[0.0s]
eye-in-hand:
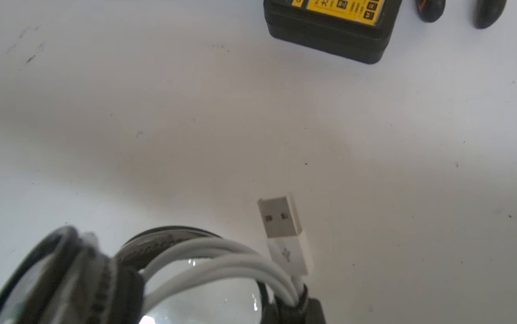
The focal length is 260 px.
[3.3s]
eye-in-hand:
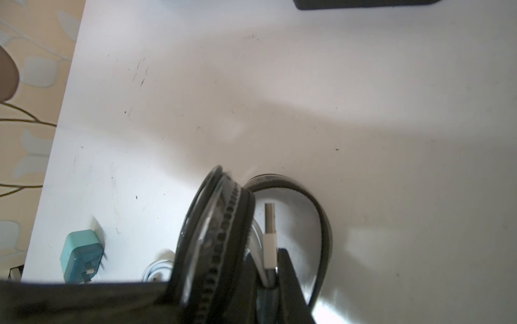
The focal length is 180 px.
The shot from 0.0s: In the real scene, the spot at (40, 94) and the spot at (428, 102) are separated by 299 millimetres, point to point.
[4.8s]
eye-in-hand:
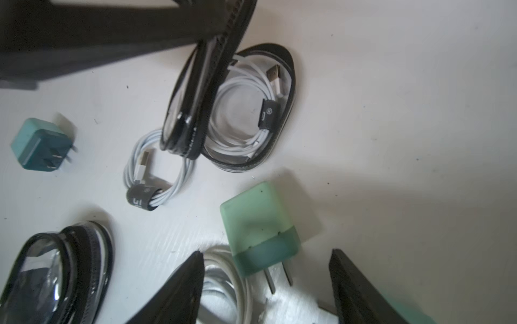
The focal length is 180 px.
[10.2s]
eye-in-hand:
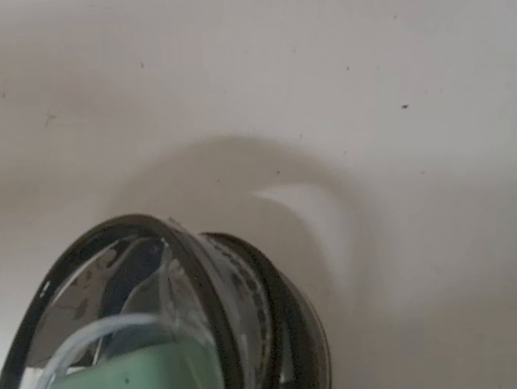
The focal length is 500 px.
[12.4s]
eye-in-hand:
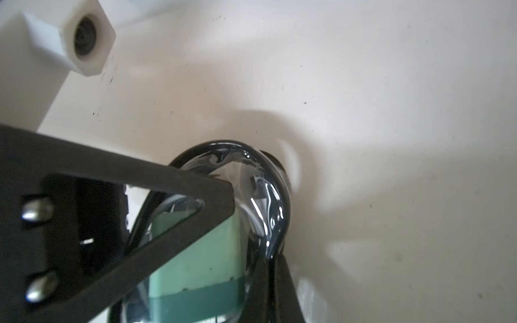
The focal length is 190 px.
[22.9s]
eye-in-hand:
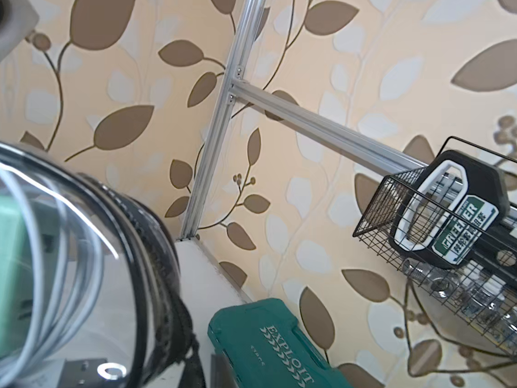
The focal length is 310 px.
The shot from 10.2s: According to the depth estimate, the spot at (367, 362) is 123 millimetres from the camera.
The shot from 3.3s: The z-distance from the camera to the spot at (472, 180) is 78 millimetres.
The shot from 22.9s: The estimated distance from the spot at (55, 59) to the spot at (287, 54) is 462 millimetres.
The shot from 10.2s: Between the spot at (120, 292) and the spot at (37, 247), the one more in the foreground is the spot at (120, 292).
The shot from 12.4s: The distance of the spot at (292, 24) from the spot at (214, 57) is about 66 millimetres.
